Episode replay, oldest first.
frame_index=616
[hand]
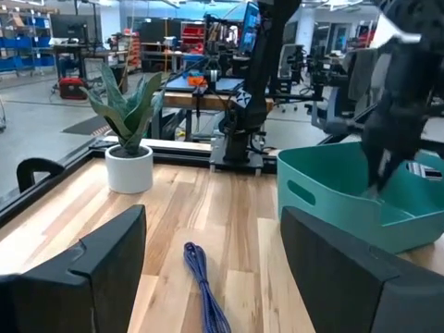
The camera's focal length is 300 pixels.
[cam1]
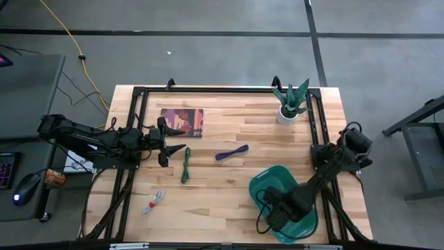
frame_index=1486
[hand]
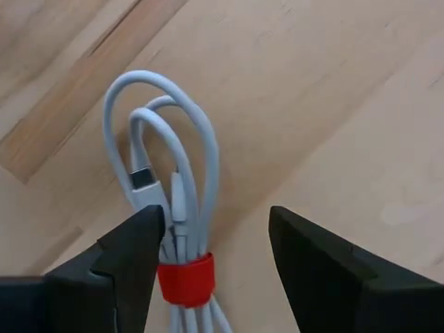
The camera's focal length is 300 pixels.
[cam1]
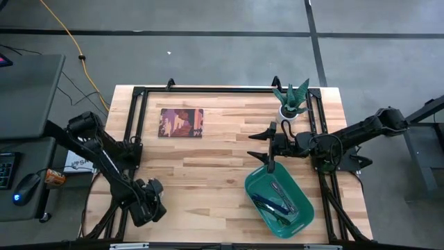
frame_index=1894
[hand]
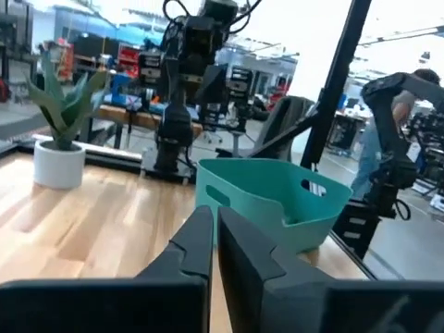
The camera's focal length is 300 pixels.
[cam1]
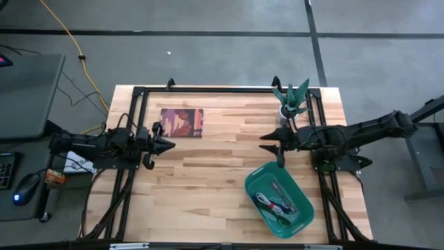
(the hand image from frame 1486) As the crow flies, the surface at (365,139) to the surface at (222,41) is 0.3 ft.
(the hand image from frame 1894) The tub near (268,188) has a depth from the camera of 2.2 ft.
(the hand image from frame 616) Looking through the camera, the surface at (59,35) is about 15.2 ft away.
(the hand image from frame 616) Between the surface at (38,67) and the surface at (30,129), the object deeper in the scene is the surface at (38,67).
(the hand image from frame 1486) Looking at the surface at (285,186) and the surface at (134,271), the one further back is the surface at (285,186).
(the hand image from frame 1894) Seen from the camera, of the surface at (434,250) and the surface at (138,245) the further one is the surface at (434,250).
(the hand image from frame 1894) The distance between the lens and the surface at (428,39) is 14.4 ft.
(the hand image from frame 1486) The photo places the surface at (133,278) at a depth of 0.2 ft.
